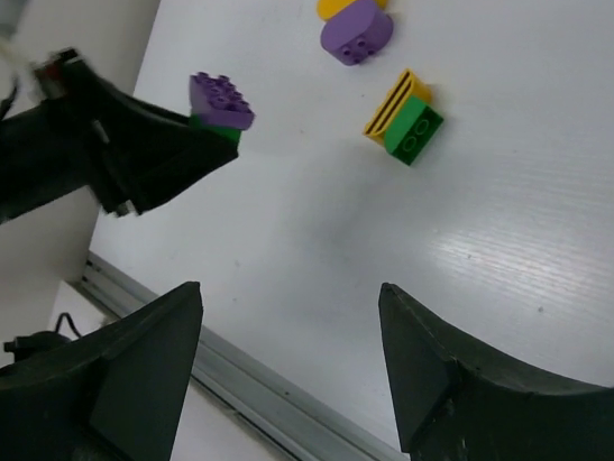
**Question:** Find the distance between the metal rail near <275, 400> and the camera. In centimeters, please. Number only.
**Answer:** 42.8

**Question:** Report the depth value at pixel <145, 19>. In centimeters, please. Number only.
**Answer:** 80.7

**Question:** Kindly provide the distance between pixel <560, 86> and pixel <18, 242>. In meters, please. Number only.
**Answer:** 0.795

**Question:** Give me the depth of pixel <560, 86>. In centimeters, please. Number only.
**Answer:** 30.3

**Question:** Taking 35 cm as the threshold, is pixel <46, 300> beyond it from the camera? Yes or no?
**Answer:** Yes.

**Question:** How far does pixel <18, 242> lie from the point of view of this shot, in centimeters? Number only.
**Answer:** 73.1

